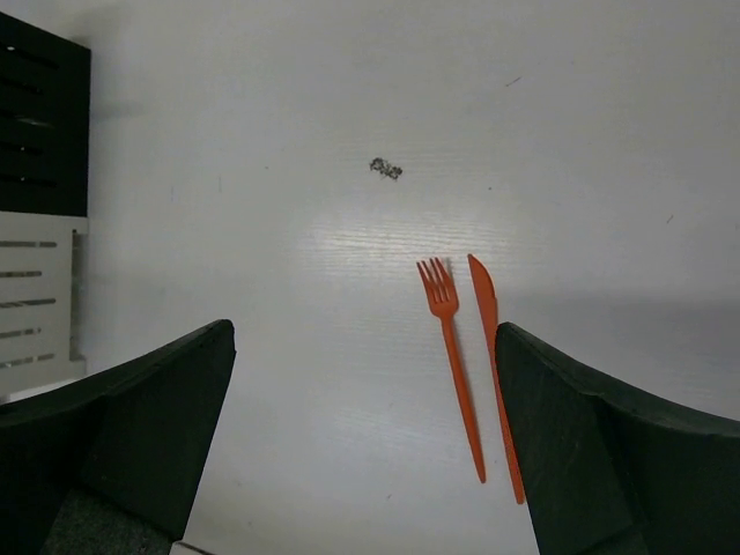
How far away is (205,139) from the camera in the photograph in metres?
0.446

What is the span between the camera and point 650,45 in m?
0.292

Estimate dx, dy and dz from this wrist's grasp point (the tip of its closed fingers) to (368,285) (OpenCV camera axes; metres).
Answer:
(-0.004, -0.010, 0.231)

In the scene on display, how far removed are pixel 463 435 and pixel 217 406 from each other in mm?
258

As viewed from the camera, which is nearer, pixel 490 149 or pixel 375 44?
pixel 490 149

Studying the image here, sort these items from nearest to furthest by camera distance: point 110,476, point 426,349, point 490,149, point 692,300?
point 110,476 < point 692,300 < point 490,149 < point 426,349

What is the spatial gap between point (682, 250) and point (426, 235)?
0.174 metres

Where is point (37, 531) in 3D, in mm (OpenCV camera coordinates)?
(-52, 39, 68)

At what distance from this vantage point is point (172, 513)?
4.20 inches

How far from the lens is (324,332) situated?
0.399 m

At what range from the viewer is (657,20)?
29.0 centimetres

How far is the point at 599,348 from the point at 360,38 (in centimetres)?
30.5

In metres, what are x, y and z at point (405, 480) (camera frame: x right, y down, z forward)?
(0.021, 0.171, 0.374)

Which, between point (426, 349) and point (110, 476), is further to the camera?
point (426, 349)

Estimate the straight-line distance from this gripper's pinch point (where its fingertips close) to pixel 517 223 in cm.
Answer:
21.7

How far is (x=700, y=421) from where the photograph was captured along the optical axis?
7.1 centimetres

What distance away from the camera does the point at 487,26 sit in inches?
13.10

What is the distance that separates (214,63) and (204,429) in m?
0.414

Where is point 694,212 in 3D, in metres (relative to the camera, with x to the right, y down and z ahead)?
(0.200, -0.040, 0.286)

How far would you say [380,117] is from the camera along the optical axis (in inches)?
14.55

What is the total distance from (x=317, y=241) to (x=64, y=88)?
343 mm

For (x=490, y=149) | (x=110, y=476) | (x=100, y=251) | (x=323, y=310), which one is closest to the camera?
(x=110, y=476)

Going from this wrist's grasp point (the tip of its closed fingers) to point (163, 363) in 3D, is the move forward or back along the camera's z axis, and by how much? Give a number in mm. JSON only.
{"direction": "back", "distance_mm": 46}

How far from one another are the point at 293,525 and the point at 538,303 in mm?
306

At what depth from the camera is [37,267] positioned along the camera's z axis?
47.5cm

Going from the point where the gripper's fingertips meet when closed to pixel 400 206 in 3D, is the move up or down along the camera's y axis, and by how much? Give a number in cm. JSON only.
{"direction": "up", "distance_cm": 7.4}
